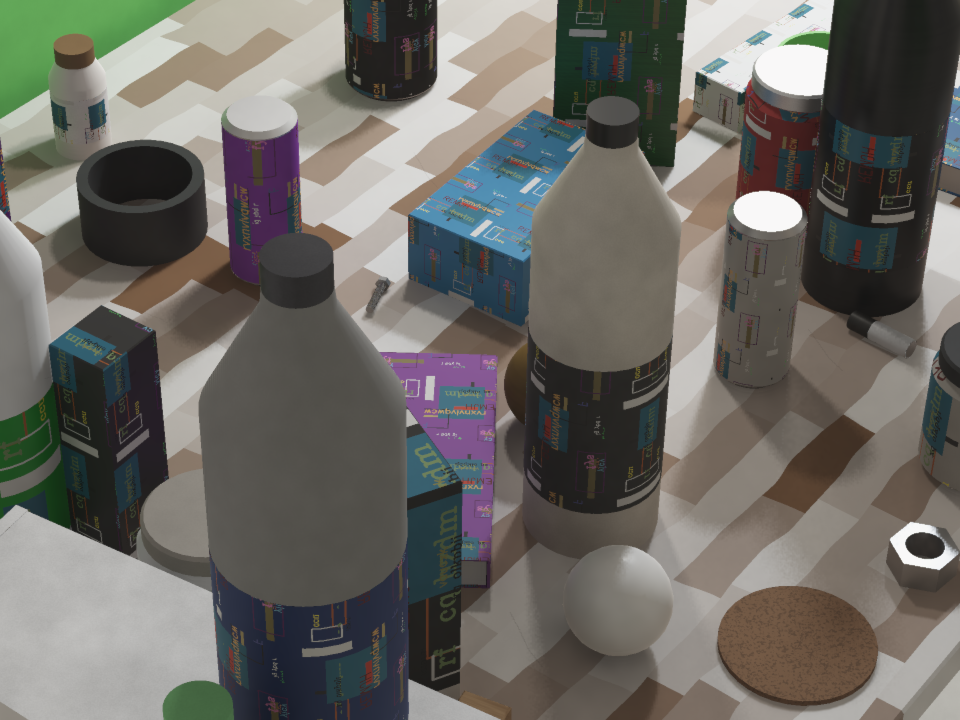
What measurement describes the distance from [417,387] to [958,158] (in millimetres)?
490

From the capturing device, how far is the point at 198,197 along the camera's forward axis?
5.861ft

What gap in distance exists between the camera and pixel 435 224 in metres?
1.735

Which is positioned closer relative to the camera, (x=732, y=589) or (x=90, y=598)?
(x=90, y=598)

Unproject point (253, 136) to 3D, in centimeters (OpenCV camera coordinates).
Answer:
(-15.5, -15.3, 168.7)

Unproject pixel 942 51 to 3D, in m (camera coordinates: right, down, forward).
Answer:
(0.305, -0.203, 1.622)

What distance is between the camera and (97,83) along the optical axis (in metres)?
1.858

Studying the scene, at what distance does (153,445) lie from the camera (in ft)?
4.870

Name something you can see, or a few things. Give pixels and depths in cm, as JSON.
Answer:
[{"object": "coaster", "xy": [797, 645], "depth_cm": 149.7}]

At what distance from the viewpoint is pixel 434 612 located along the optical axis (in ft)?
4.588

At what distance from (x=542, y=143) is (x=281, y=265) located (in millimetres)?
847

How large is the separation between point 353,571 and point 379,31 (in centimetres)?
93.1

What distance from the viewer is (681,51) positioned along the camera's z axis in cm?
182.8

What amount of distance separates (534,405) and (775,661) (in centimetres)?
21.3

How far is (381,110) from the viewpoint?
1.950m

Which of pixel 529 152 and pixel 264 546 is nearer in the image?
pixel 264 546

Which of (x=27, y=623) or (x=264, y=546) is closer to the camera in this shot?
(x=264, y=546)

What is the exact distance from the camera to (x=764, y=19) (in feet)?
6.773
